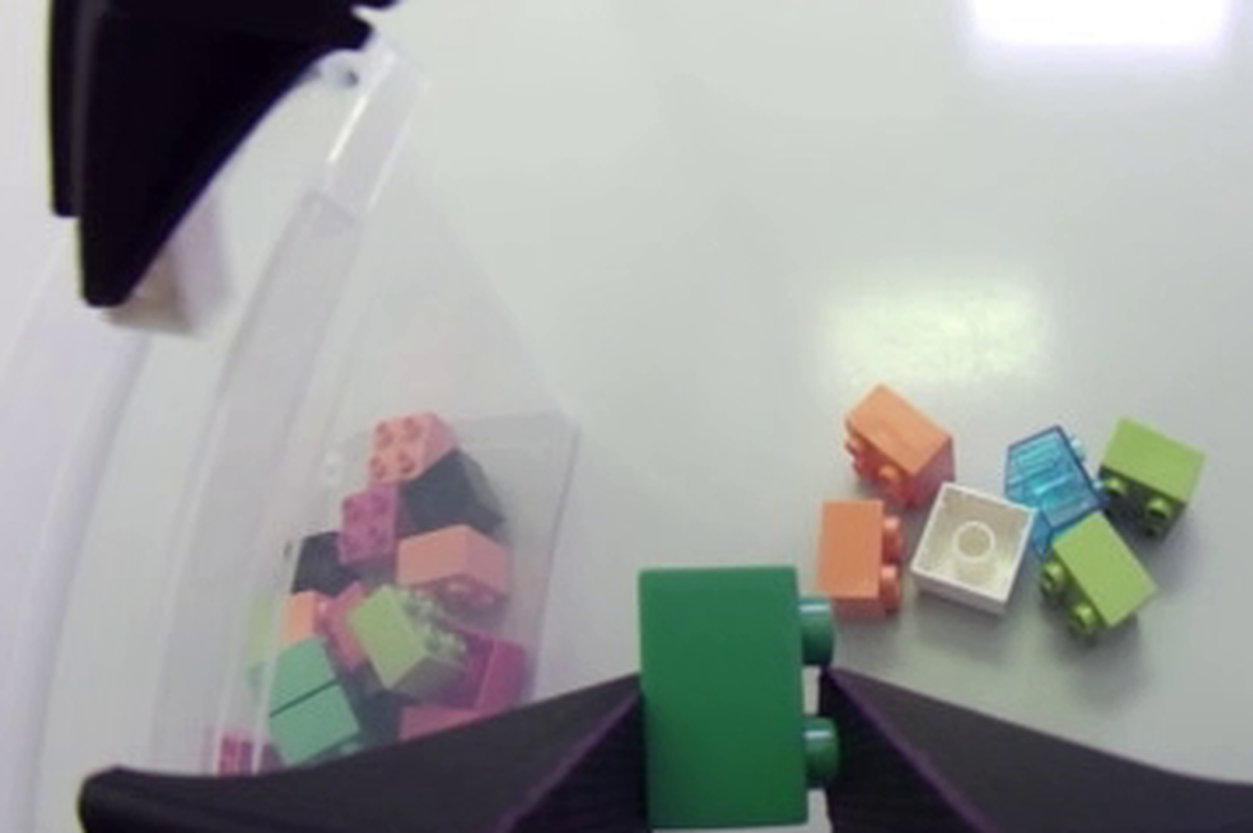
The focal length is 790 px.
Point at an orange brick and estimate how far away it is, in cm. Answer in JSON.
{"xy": [862, 540], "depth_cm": 24.0}
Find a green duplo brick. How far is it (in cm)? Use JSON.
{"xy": [1149, 467], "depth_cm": 22.4}
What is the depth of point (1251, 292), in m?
0.267
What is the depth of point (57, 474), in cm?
40.4
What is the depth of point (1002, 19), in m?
0.367
